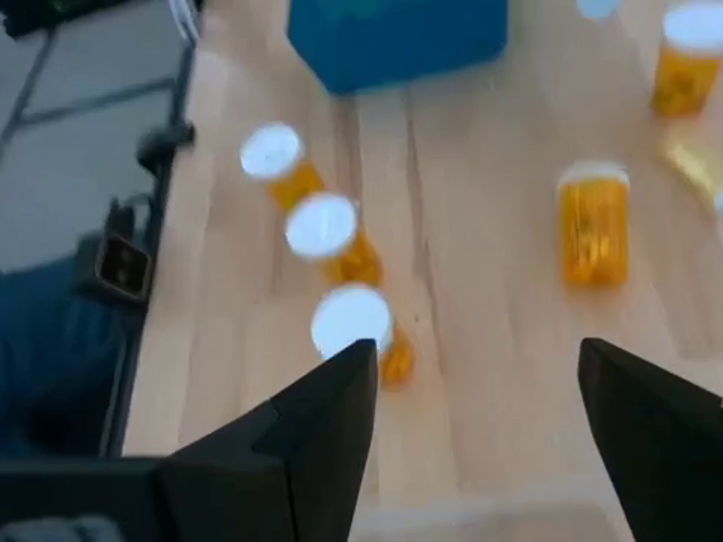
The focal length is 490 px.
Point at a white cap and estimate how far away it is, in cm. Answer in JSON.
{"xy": [353, 318], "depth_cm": 26.6}
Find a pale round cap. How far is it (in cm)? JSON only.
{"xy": [701, 23], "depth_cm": 30.2}
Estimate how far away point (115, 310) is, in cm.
38.6
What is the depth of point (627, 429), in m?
0.085
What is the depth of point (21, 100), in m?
2.188
